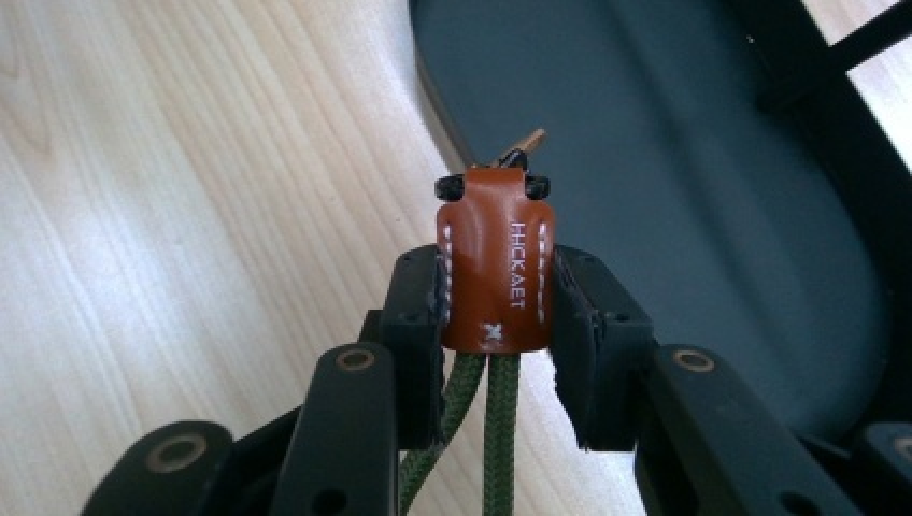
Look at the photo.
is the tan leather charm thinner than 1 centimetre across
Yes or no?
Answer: No.
